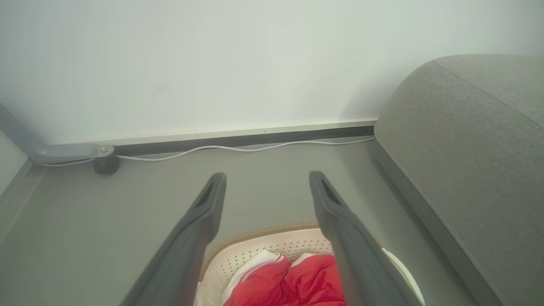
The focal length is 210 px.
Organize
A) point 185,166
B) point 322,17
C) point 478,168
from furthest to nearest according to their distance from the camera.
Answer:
1. point 185,166
2. point 322,17
3. point 478,168

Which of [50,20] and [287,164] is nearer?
[50,20]

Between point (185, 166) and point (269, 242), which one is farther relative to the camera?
point (185, 166)

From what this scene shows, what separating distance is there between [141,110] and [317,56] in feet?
1.604

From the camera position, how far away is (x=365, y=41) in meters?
0.527

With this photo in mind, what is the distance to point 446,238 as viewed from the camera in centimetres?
41.5

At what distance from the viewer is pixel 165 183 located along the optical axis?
1.919 ft

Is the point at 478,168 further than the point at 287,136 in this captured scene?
No

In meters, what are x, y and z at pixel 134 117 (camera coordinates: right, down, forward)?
(-0.384, -0.120, 0.564)

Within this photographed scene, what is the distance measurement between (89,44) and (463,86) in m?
0.756

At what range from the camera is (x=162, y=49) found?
456 mm

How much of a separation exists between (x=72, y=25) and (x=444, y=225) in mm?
854

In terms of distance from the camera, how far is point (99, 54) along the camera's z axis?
0.434 m

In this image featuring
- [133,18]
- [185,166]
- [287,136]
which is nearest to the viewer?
[133,18]

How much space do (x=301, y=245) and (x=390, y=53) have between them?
1.837ft

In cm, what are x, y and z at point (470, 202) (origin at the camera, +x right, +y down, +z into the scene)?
(34.9, 7.3, 35.3)

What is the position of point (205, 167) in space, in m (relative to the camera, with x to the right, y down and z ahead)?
(-0.206, 0.020, 0.632)

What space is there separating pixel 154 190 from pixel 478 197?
0.717 metres

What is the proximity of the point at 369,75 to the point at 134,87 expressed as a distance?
63.7 cm

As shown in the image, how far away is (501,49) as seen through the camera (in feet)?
2.005

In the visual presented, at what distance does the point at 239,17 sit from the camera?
439 millimetres

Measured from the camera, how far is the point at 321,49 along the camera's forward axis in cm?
52.5

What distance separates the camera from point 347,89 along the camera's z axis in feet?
2.076
